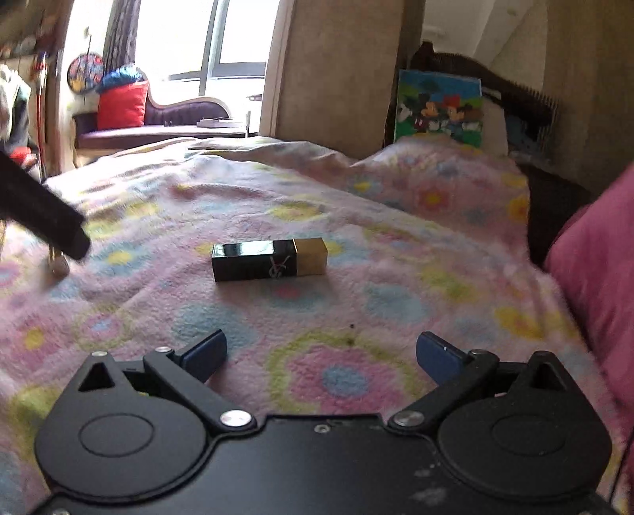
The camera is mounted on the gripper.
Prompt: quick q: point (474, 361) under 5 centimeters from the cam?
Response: No.

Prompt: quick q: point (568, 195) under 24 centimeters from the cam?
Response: No.

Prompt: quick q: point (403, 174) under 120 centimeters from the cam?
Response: Yes.

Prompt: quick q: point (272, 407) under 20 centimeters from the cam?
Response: Yes.

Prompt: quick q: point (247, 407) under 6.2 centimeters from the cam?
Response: No.

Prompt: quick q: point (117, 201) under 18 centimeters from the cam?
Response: No.

